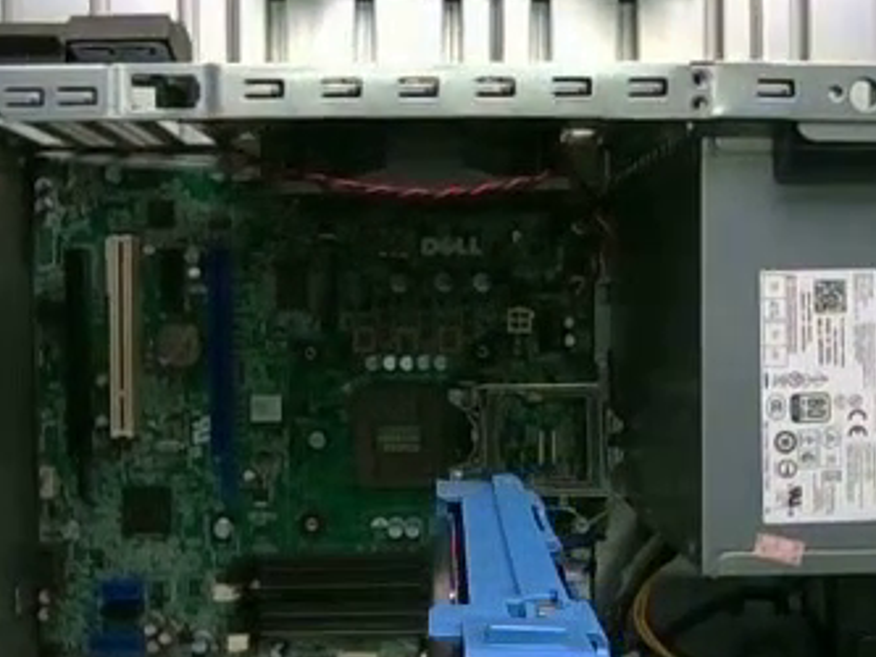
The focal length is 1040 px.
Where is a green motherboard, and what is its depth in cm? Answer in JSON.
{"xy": [272, 358], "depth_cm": 45.4}
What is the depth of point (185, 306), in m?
0.45
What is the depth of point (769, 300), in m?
0.32
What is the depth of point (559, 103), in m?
0.30
